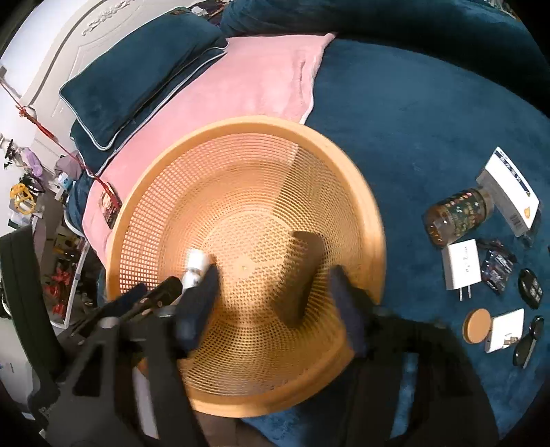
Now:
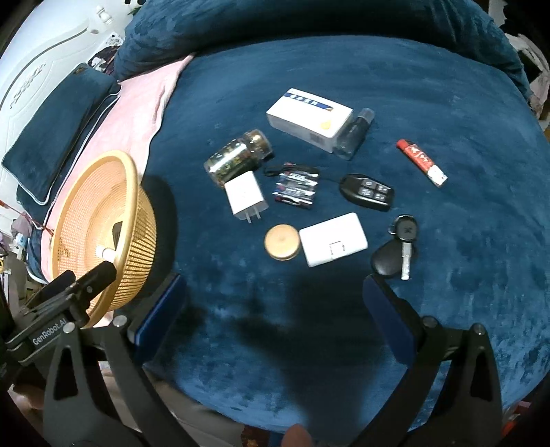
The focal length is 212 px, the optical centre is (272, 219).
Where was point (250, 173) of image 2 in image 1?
[474, 242]
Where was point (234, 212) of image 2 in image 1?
[457, 286]
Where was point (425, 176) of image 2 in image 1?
out of view
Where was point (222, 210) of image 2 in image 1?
[431, 271]
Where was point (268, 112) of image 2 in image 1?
[487, 168]
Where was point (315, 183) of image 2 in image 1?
[510, 271]
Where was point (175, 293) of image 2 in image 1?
on the gripper
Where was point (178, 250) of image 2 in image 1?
hidden
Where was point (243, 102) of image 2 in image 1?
[438, 128]
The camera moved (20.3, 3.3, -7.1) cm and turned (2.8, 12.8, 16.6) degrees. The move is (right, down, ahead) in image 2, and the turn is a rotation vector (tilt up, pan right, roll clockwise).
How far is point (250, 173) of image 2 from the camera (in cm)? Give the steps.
Match in image 1: (474, 242)
Lens distortion: too large to triangulate
Estimated depth ≈ 25.8 cm
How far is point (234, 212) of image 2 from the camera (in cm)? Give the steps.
Match in image 1: (457, 286)
Lens distortion: too large to triangulate
Estimated depth ≈ 24.7 cm
